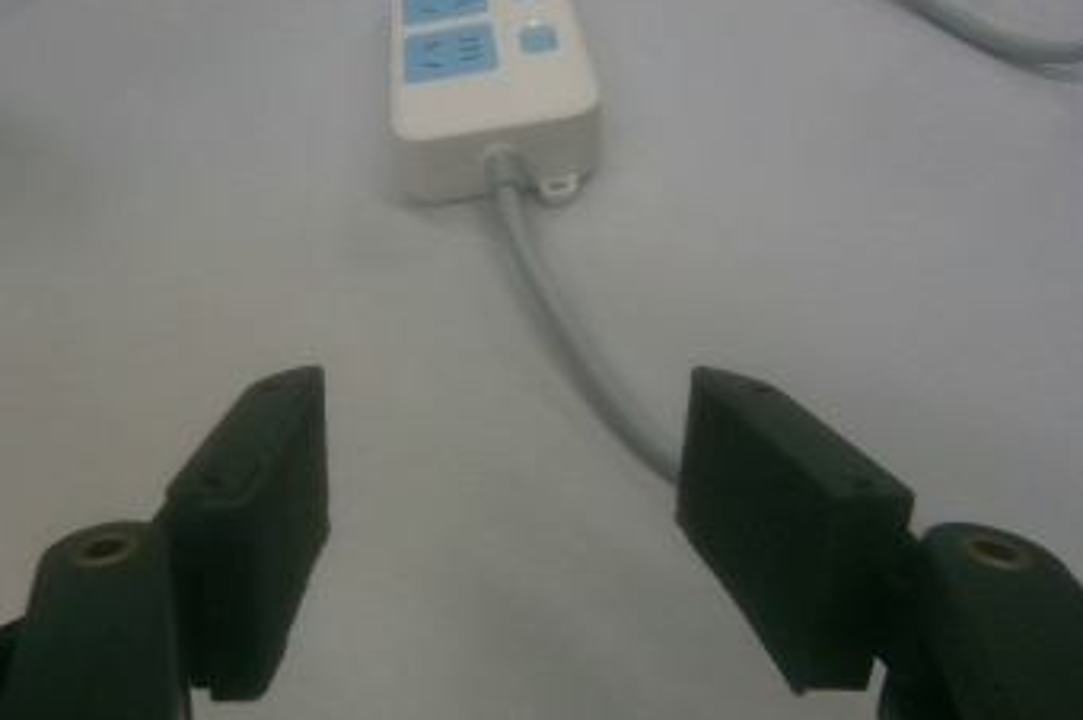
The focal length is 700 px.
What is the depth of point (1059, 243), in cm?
20.4
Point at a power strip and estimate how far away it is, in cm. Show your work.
Position in the image: (495, 78)
Endpoints: (393, 95), (597, 95)
Size in pixels = 597 - 393 = 204 px
Actual size ≈ 7.1 cm
Depth = focal length · actual size / size in pixels = 700 · 7.1 / 204 = 24.4 cm
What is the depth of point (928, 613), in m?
0.063
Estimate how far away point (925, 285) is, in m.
0.202
